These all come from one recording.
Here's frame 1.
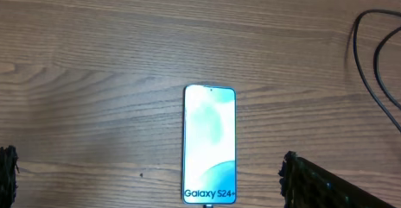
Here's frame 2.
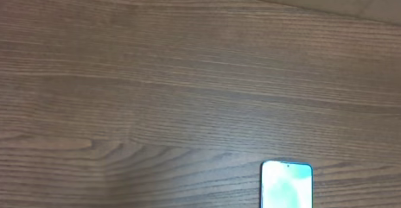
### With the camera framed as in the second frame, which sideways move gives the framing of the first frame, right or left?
Right.

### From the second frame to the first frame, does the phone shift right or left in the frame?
Left.

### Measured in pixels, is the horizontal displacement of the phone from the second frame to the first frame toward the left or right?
Left.

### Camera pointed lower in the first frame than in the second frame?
Yes.

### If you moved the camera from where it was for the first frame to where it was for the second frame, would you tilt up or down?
Up.

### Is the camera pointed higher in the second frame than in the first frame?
Yes.

